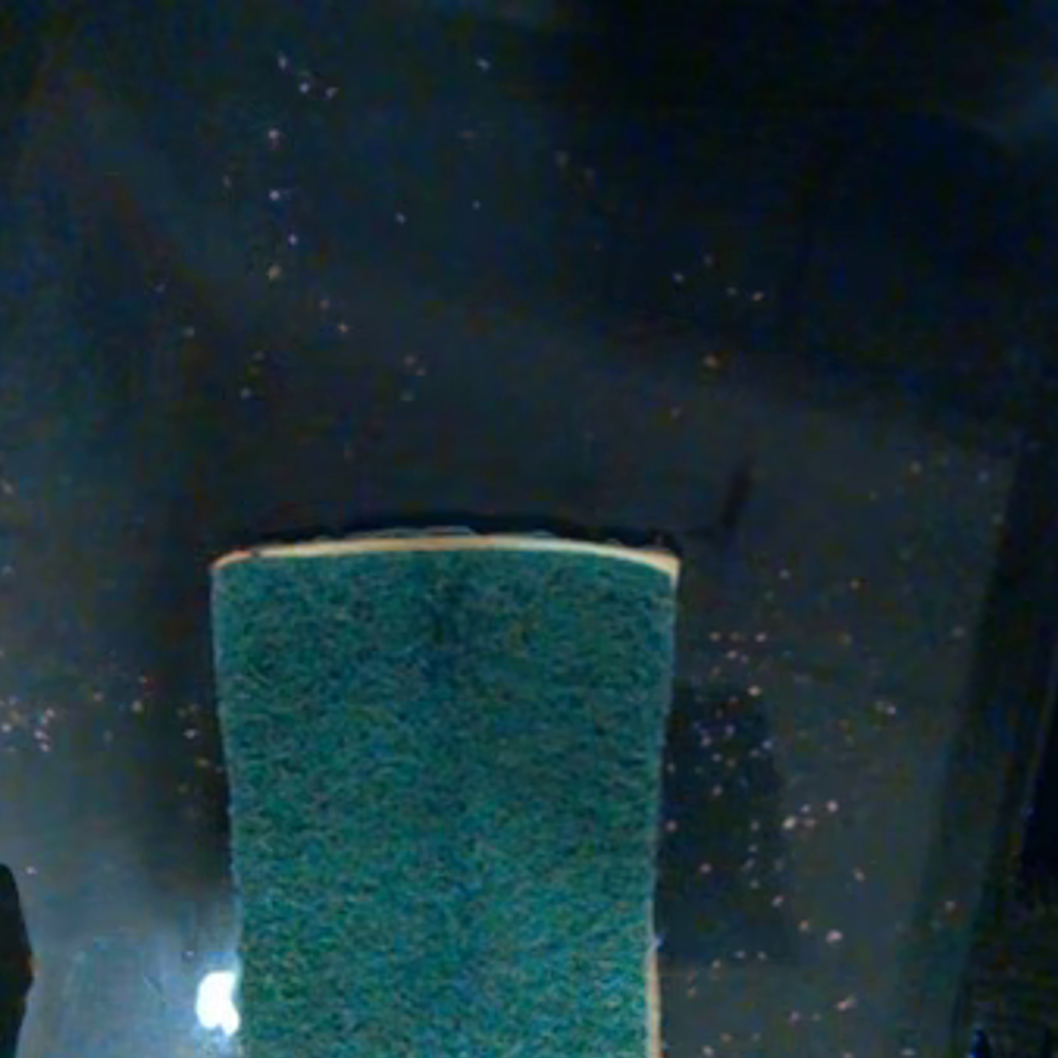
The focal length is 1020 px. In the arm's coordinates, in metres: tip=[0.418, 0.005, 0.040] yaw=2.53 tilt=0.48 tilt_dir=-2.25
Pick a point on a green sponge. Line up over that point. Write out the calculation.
Green sponge: pixel (442, 824)
Going straight down, the gripper lands at: (484, 838)
Error right in the picture ≈ -0.006 m
Error up in the picture ≈ 0.002 m
Picture right, in the arm's axes = (cos(yaw), sin(yaw)) = (cos(2.53), sin(2.53)) = (-0.819, 0.574)
Picture up, in the arm's axes = (-sin(yaw), cos(yaw)) = (-0.574, -0.819)
Move = error right · picture right + error up · picture up = -0.006 · (-0.819, 0.574) + 0.002 · (-0.574, -0.819) = (0.004, -0.005) m
Goal = tip + move = (0.418, 0.005) + (0.004, -0.005) = (0.422, 0.000) m
Length of the move = √(0.004² + (-0.005)²) = 0.006 m
Lined up to begin with (within 0.02 m)? 0.006 < 0.02, so yes
